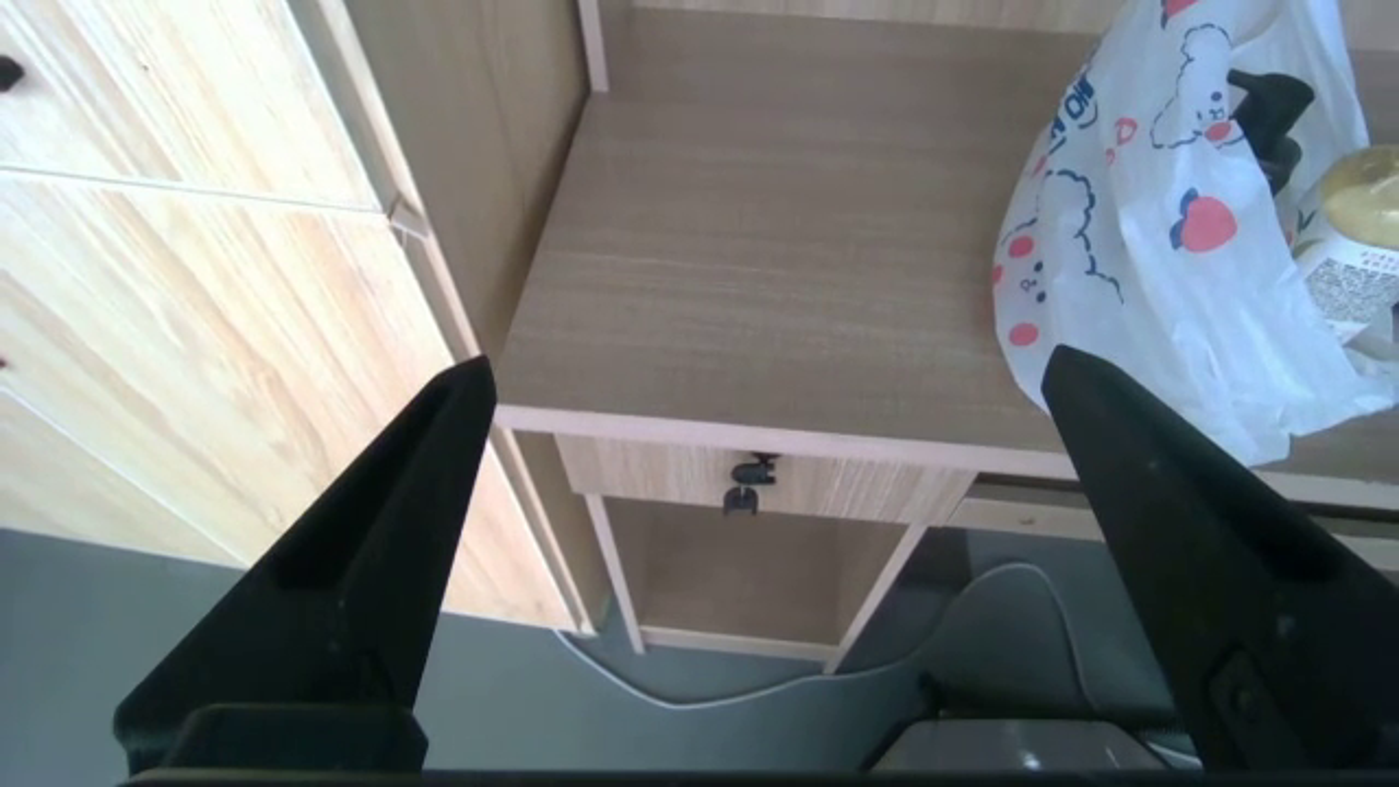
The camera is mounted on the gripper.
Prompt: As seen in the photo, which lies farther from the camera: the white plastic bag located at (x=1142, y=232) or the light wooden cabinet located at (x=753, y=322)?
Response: the light wooden cabinet

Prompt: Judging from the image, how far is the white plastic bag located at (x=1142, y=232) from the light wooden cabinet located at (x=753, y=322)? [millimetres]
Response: ~226 mm

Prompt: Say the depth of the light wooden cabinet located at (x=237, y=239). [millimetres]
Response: ~421 mm

